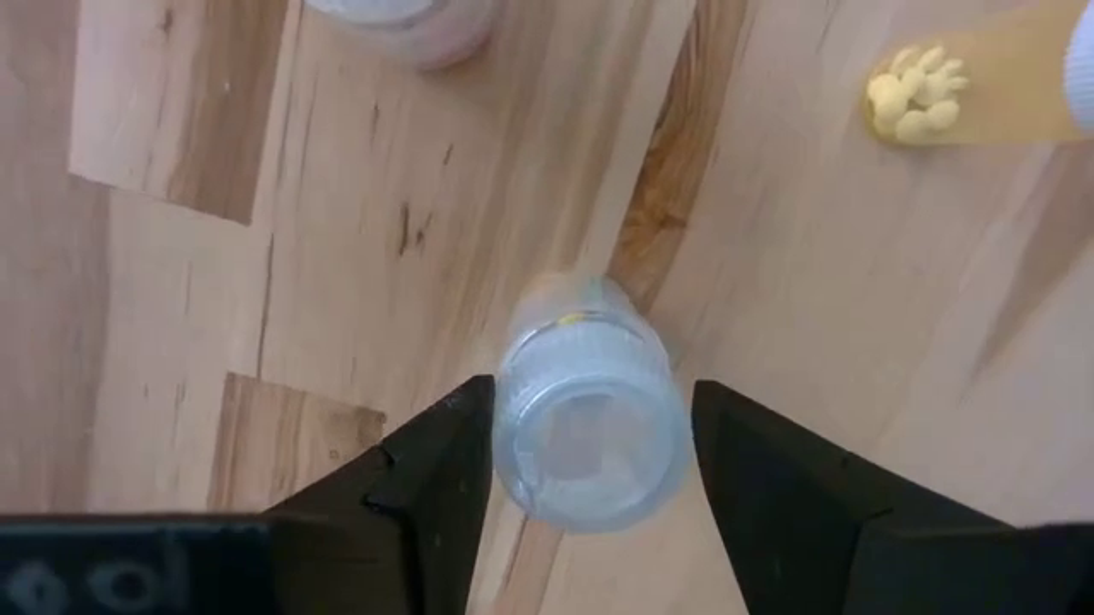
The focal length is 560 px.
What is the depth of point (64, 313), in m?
0.14
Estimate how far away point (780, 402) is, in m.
0.15
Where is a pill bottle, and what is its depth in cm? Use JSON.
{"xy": [588, 426], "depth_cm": 8.9}
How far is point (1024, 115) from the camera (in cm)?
13.3
